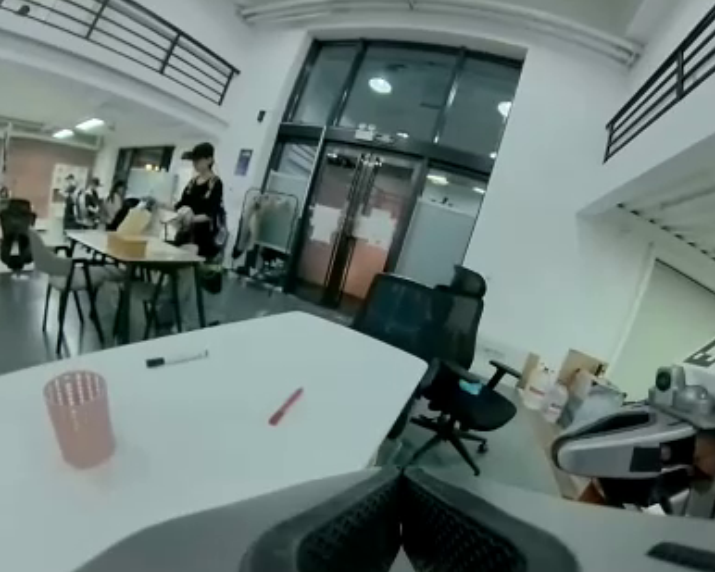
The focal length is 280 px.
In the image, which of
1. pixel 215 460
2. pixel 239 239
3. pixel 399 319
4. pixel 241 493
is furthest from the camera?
pixel 239 239

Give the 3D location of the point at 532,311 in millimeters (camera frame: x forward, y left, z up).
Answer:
(3098, -2185, -277)

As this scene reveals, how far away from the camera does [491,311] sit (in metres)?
3.29

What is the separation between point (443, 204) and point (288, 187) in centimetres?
252.6

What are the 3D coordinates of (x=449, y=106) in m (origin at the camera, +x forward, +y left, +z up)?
(3.812, -1.277, 2.749)

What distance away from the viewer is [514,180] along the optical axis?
3.21 metres

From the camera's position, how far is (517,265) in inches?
125.73

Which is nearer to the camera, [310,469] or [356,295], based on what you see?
[310,469]

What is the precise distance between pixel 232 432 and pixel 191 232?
2.20m

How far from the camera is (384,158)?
4141 mm

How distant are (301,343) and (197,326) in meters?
1.69

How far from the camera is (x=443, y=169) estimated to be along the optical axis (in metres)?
3.89

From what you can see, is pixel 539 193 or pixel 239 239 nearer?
pixel 539 193

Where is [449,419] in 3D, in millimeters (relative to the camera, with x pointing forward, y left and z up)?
(1595, -576, -851)

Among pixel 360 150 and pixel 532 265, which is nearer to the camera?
pixel 532 265

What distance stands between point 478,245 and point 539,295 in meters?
1.01

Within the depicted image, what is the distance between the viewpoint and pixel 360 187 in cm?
426.5

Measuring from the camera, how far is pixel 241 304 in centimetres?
346.5

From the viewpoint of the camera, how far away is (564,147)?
2.93 meters

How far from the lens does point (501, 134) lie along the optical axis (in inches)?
140.04

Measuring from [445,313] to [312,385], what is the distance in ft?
3.50

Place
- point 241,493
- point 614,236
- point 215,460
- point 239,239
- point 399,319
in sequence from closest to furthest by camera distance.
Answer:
1. point 241,493
2. point 215,460
3. point 399,319
4. point 614,236
5. point 239,239

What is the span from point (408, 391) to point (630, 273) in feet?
12.68
